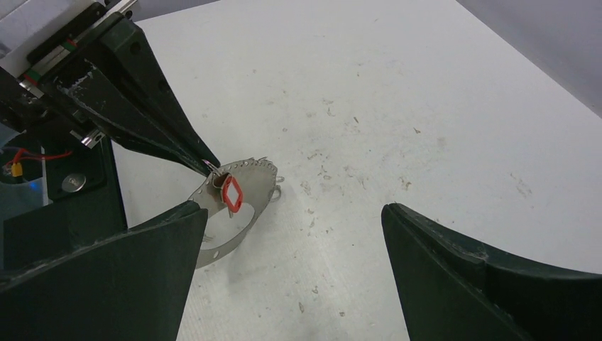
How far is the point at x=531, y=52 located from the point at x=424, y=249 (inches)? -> Roughly 25.2 in
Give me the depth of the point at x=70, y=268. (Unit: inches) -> Roughly 2.6 in
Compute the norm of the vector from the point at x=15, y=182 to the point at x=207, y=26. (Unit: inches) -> Roughly 15.7 in
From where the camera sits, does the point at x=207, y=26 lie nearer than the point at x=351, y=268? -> No
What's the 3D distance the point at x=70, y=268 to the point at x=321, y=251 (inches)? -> Roughly 12.6 in
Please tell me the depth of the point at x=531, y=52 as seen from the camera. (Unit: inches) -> Roughly 21.9 in
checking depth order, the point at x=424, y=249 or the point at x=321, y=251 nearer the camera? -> The point at x=424, y=249
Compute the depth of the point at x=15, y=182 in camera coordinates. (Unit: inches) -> Roughly 16.1 in
